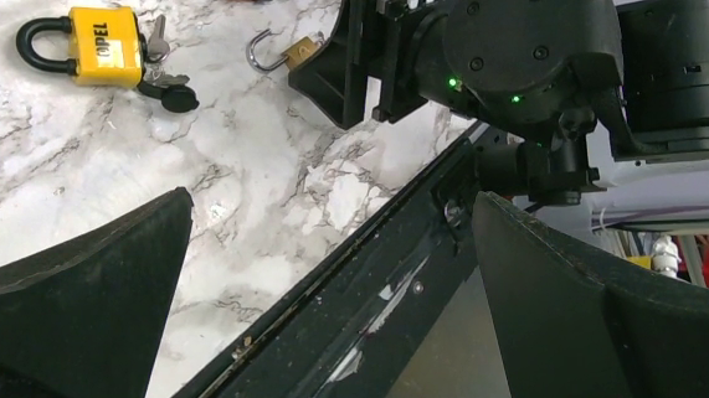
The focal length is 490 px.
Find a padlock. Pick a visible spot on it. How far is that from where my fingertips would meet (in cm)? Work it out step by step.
Where the fingertips would meet: pixel (331, 203), depth ≈ 14.9 cm
Padlock: pixel (109, 52), depth ≈ 28.9 cm
Forward = object depth − fingertip depth = 28.9 − 14.9 = 14.0 cm
Right of the fingertips ≈ -13.9 cm
Down from the fingertips ≈ -7.3 cm
Total distance = √(forward² + right² + down²) = √(14.0² + (-13.9)² + (-7.3)²) = 21.0 cm
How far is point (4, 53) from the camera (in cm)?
27.5
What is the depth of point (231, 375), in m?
0.34
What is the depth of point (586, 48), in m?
0.20
